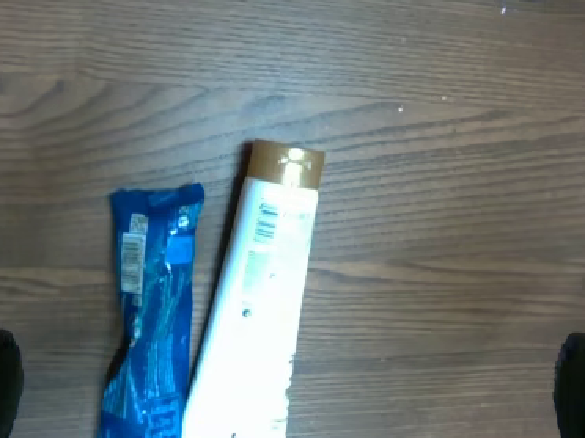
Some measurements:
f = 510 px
Can you see if the blue packet @ 156,215 is left of the fingertips?
=> Yes.
I need the distance from the fingertips to the tube @ 236,407.
=> 27.7 cm.
From this vantage point, how far off is the blue packet @ 156,215?
=> 31.9 cm.
